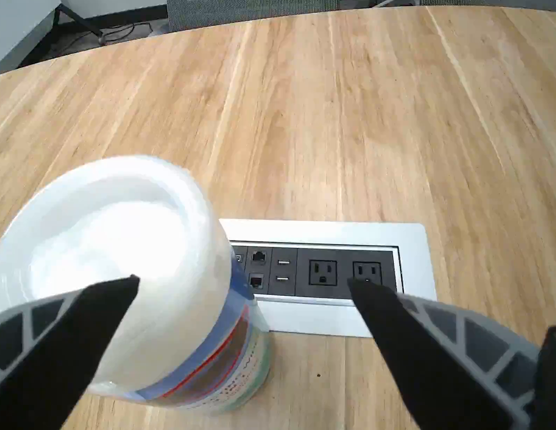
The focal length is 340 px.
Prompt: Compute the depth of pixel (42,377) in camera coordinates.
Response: about 2.6 inches

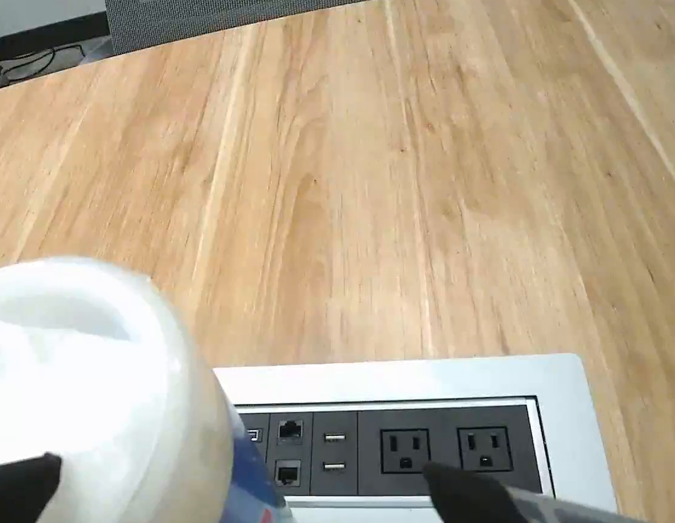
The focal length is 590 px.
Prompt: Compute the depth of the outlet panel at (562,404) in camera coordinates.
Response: about 13.3 inches

